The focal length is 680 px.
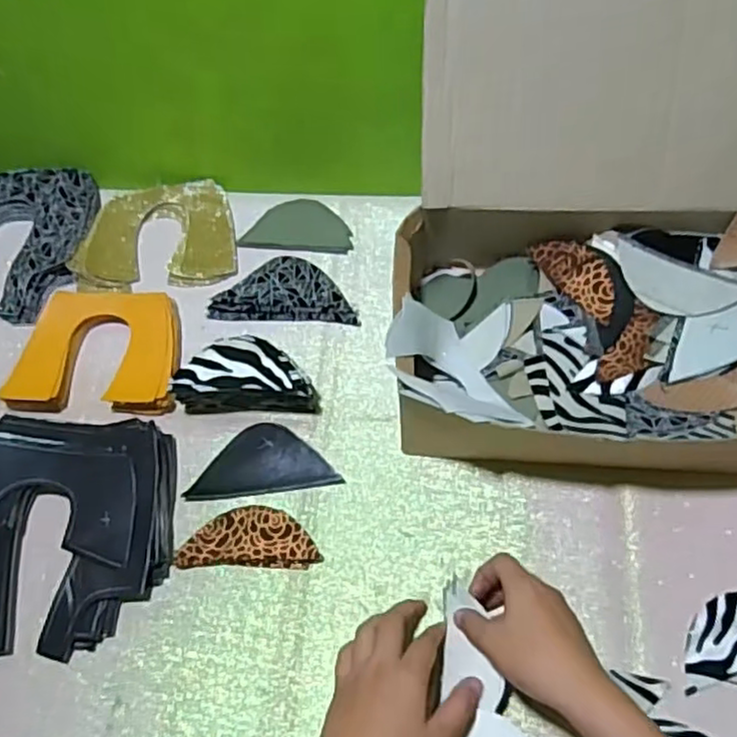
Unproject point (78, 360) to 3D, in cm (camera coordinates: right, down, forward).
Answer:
(-28.0, -0.7, 65.3)

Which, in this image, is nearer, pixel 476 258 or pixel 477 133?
pixel 477 133

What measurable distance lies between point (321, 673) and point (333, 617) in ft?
0.134

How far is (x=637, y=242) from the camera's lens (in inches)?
23.08

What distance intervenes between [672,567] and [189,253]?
1.765ft

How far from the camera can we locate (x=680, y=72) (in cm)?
53.0

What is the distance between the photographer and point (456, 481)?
0.573 m

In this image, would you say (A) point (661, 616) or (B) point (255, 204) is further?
(B) point (255, 204)

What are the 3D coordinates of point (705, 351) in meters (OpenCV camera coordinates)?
(0.275, -0.014, 0.552)

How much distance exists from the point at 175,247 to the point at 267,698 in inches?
17.61

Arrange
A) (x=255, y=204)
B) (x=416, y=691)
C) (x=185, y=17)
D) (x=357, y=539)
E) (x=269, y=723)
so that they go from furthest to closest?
(x=255, y=204)
(x=185, y=17)
(x=357, y=539)
(x=269, y=723)
(x=416, y=691)

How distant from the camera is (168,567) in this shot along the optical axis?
54.9 cm

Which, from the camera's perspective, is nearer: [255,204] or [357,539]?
[357,539]

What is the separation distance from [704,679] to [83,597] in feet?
1.540

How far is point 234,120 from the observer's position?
694 mm

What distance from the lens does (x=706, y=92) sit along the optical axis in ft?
1.743

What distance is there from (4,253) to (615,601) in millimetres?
692

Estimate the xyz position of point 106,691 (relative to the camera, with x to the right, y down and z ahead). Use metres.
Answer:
(-0.197, 0.243, 0.509)

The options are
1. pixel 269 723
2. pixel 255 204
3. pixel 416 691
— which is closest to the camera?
pixel 416 691

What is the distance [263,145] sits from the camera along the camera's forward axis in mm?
708

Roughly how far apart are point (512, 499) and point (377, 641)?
17.0cm

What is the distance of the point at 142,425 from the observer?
58.9 centimetres

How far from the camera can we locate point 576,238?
603 mm
